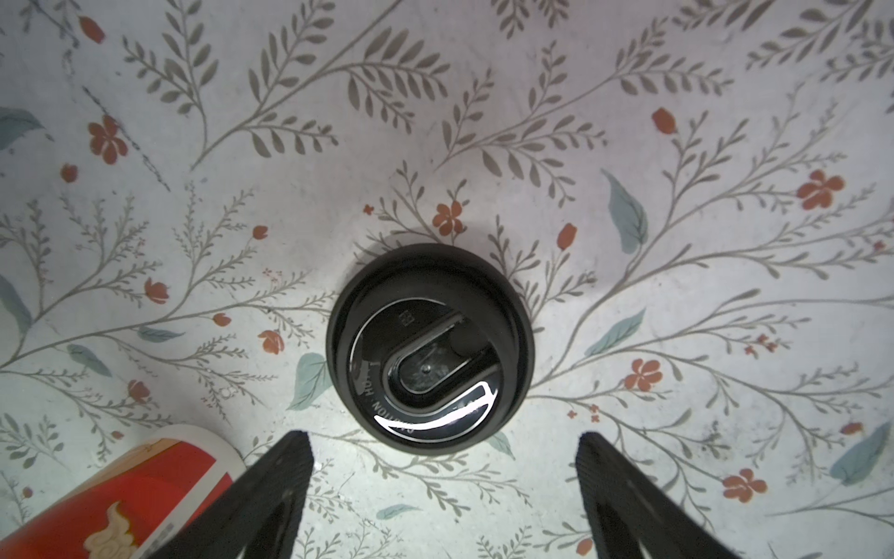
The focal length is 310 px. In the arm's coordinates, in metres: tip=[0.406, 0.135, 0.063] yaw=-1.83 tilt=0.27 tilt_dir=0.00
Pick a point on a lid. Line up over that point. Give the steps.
Lid: pixel (430, 348)
Where the gripper would land: (450, 391)
Gap right in the image: about -0.008 m
Gap up in the image: about 0.016 m
Image right, in the arm's axes = (cos(yaw), sin(yaw)) = (cos(-1.83), sin(-1.83)) = (-0.256, -0.967)
Image up, in the arm's axes = (-sin(yaw), cos(yaw)) = (0.967, -0.256)
Move = gap right * image right + gap up * image up = -0.008 * (-0.256, -0.967) + 0.016 * (0.967, -0.256) = (0.018, 0.004) m
Target = tip + move = (0.406, 0.135) + (0.018, 0.004) = (0.424, 0.139) m
Distance to move = sqrt(0.018^2 + 0.004^2) = 0.018 m
Lined up to begin with (within 0.02 m)? 0.018 < 0.02, so yes
